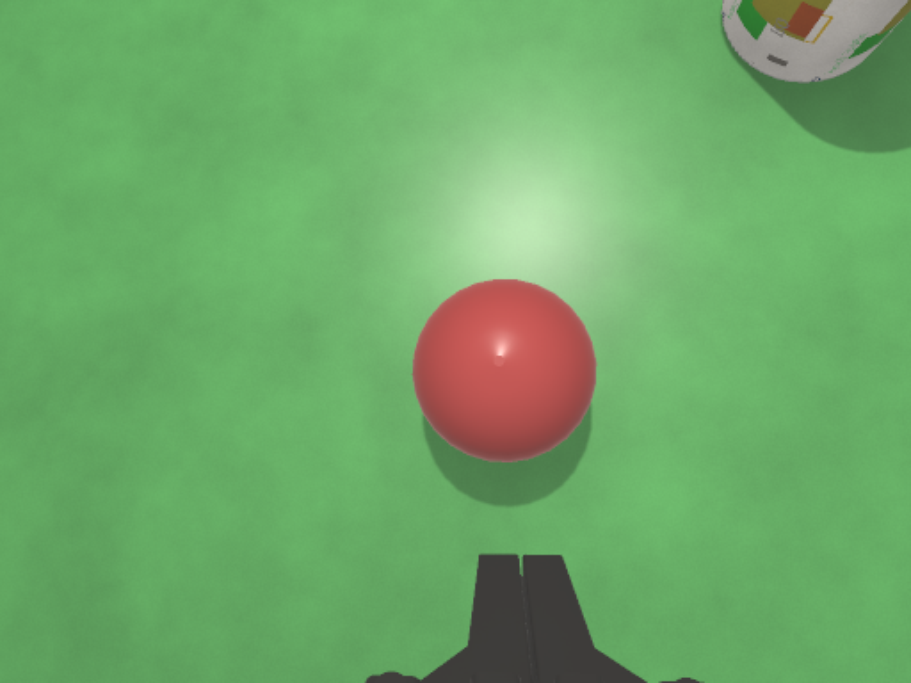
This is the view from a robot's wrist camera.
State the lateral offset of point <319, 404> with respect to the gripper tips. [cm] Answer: 7.5 cm left, roughly.
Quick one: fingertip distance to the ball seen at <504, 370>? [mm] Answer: The gap is 86 mm.
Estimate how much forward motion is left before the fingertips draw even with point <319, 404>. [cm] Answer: About 14.8 cm.
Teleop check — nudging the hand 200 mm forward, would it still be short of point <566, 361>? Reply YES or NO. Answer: NO
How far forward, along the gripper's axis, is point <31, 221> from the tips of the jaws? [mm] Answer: Looks like 198 mm.
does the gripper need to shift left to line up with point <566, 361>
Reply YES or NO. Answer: NO
